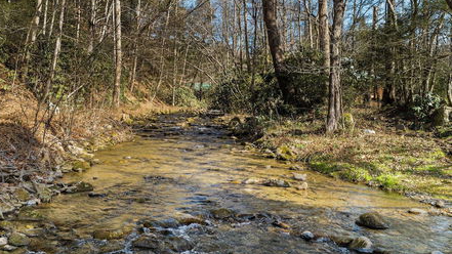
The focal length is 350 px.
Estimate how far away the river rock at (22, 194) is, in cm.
535.5
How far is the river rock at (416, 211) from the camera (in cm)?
532.4
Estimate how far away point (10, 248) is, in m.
3.852
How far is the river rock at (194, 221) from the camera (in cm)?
481.4
